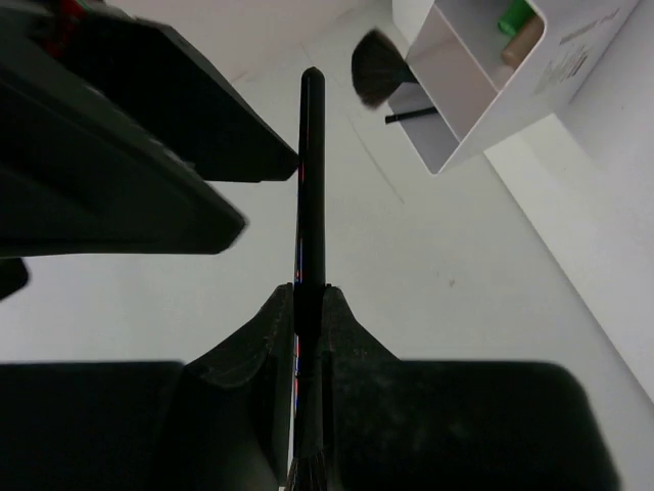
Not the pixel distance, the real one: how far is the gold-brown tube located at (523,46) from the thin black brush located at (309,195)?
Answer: 0.206 meters.
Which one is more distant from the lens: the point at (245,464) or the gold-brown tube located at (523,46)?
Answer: The gold-brown tube located at (523,46).
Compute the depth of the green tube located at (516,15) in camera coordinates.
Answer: 0.264 meters.
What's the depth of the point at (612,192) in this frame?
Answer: 0.357 meters.
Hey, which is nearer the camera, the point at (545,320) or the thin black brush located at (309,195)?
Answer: The thin black brush located at (309,195).
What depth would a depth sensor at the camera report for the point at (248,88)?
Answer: 0.684 meters.
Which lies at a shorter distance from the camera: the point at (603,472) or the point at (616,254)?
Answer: The point at (603,472).
